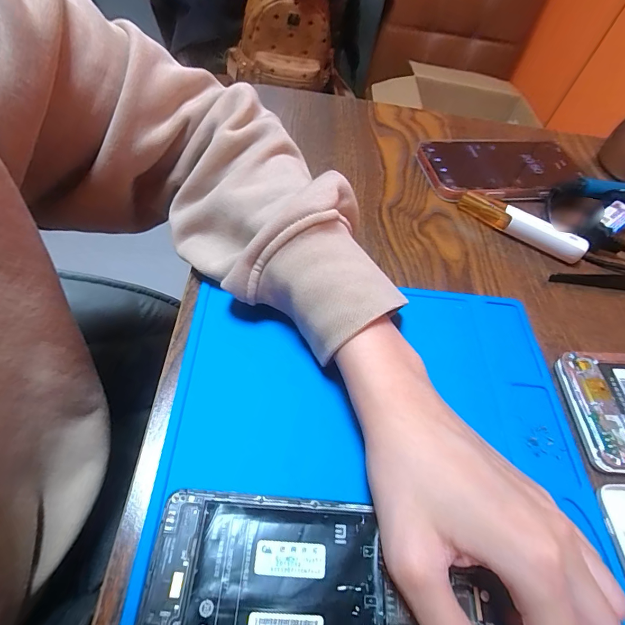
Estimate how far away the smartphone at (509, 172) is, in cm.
36.5
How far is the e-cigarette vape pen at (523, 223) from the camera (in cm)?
31.9
